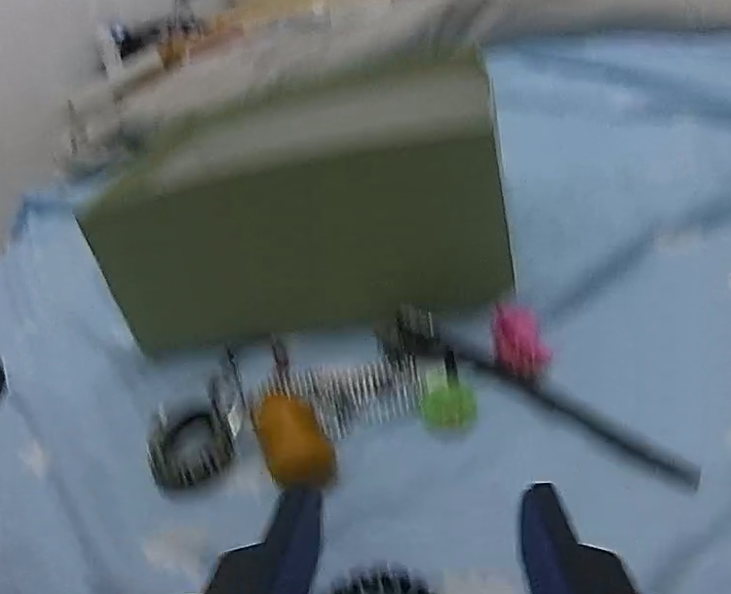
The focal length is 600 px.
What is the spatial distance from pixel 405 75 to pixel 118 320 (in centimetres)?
28.7

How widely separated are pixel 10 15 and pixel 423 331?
1.692 meters

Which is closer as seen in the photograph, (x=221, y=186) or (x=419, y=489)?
(x=419, y=489)

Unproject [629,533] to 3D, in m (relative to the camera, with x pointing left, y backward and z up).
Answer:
(-0.092, -0.185, -0.082)

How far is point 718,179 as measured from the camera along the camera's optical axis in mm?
372

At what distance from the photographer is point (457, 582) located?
192mm

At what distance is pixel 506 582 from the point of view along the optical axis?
186mm

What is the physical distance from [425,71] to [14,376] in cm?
39.5

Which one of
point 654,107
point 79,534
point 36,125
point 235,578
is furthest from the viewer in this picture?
point 36,125

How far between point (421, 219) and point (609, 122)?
30.5cm

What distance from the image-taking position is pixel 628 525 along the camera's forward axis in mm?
188

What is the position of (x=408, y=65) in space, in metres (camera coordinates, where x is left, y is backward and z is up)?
(-0.030, -0.422, 0.172)

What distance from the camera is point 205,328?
1.170 feet

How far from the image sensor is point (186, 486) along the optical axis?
0.887 feet

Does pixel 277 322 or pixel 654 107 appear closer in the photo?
pixel 277 322

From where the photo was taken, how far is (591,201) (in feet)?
1.283

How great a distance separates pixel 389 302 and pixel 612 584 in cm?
25.5

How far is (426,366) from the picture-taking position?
29.6 centimetres

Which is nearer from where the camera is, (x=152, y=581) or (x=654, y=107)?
(x=152, y=581)

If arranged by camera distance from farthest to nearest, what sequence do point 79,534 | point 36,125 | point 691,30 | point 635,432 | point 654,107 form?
point 36,125 → point 691,30 → point 654,107 → point 79,534 → point 635,432

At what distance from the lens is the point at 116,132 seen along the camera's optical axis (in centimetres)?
88.3

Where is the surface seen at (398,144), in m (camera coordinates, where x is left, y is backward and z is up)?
(-0.015, -0.279, 0.072)
